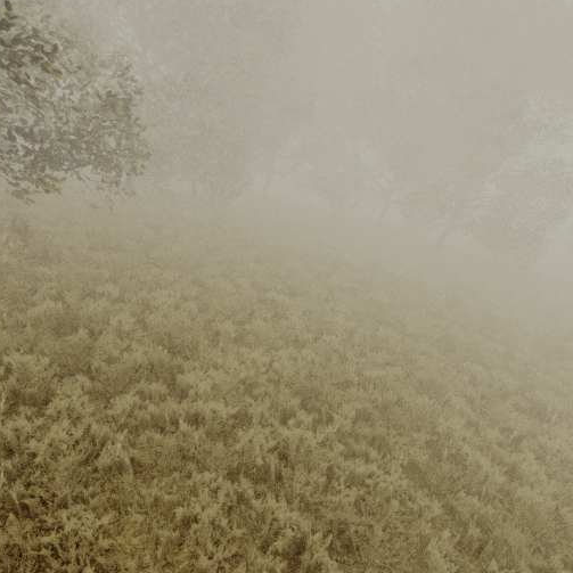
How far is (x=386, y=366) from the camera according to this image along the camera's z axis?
794 centimetres

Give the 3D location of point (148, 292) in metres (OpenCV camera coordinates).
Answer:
(-3.61, 0.16, 9.26)

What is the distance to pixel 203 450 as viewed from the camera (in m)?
4.86

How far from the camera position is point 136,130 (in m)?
19.5

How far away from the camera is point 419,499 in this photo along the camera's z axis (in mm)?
4889

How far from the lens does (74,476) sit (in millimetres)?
3541

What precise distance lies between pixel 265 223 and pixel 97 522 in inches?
709

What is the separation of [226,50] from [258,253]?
9028mm

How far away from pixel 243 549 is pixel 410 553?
2.01 metres

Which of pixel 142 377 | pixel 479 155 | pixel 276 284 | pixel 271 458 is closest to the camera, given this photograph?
pixel 271 458

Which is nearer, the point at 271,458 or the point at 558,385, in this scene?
the point at 271,458

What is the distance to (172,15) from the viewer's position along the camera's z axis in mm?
18143

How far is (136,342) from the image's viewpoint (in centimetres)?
669

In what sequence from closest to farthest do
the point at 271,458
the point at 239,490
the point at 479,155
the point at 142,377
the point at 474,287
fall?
the point at 239,490 < the point at 271,458 < the point at 142,377 < the point at 474,287 < the point at 479,155

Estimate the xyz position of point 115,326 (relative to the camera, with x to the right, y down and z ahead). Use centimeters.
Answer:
(-340, 80, 699)

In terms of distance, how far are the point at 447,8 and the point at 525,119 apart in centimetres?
963

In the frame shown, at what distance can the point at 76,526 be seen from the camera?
312 centimetres

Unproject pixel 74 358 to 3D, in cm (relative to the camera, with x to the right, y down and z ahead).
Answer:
(-344, 117, 565)

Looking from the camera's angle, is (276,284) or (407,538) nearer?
(407,538)

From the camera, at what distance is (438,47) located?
19.7 meters

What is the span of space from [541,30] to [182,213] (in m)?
19.8

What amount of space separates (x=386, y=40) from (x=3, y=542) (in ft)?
92.6
